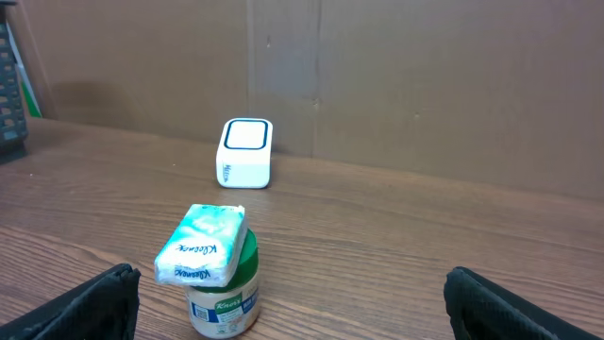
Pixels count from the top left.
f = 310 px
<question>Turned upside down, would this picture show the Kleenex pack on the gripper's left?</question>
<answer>no</answer>
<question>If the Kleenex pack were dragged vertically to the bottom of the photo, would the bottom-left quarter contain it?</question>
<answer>yes</answer>
